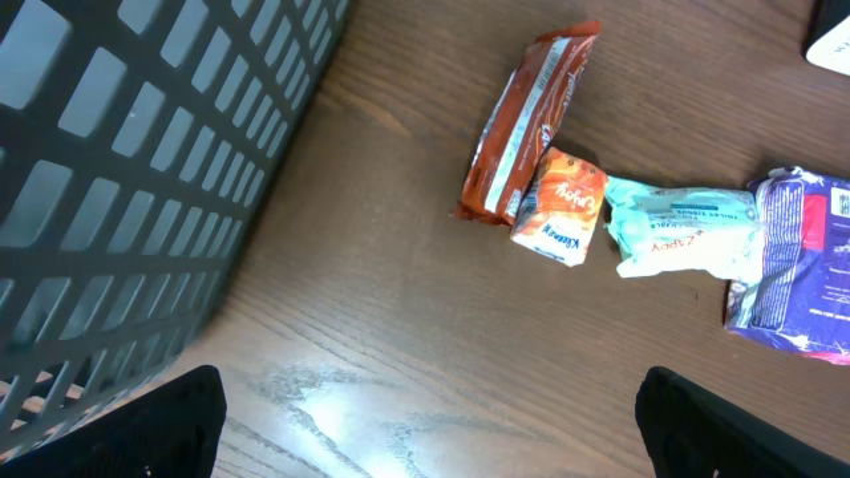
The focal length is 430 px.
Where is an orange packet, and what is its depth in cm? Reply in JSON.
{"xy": [562, 203], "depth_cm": 30.5}
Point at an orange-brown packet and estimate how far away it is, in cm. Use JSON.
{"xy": [523, 124], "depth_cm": 31.2}
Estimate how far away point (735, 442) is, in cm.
6.5
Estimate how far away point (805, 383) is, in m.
0.332
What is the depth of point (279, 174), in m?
0.339
